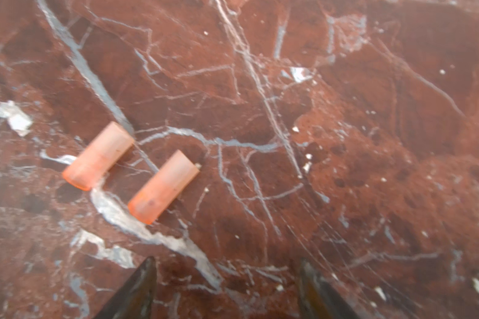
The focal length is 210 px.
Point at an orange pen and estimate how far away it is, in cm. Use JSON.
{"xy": [113, 141], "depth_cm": 11.3}
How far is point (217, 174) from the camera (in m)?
0.113
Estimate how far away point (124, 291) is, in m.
0.071
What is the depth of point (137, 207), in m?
0.103
